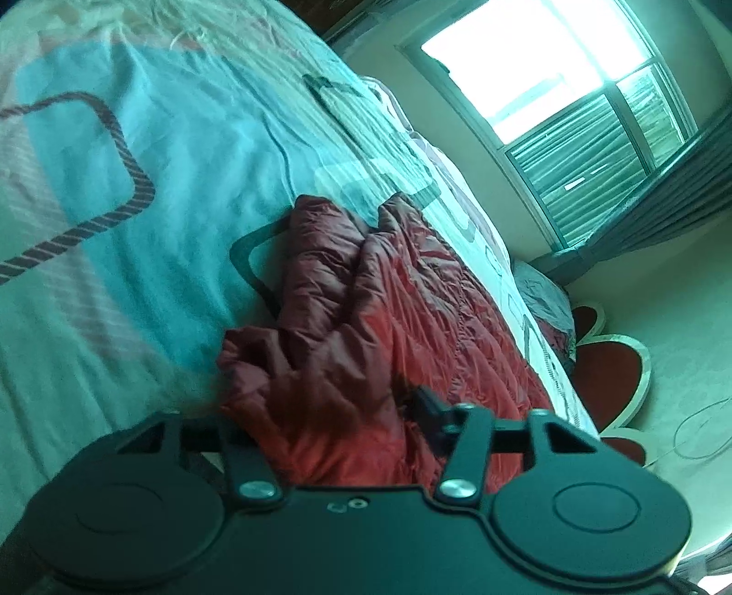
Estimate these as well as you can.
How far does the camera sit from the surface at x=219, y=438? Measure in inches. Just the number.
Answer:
3.2
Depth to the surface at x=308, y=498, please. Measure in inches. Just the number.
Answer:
2.4
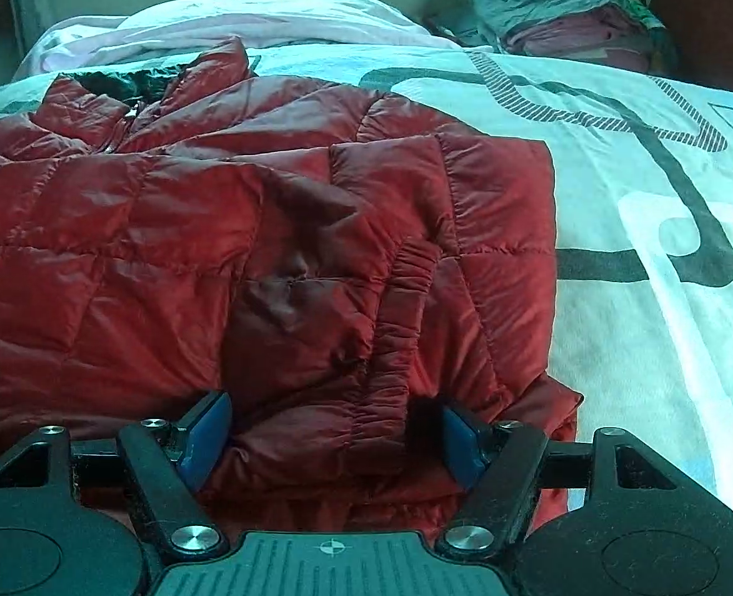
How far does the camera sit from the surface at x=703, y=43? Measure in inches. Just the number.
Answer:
33.3
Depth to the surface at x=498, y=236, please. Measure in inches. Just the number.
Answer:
6.8
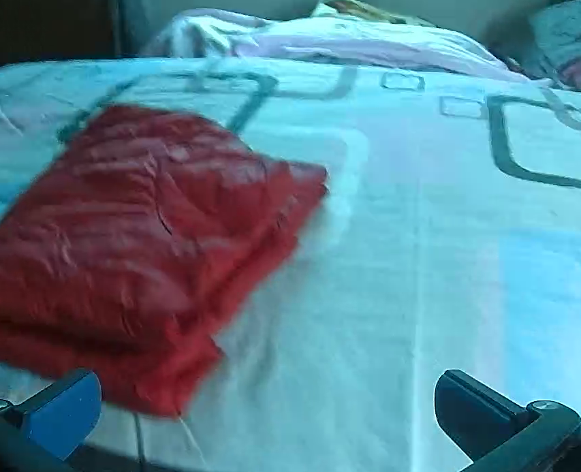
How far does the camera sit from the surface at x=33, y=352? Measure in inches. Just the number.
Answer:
12.7
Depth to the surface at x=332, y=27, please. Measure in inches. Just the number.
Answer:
41.0
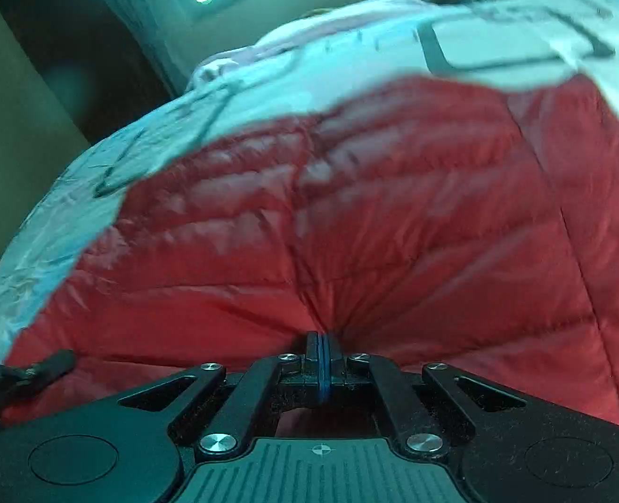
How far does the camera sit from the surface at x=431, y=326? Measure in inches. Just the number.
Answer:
5.8
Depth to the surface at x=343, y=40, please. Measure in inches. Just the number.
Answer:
21.0
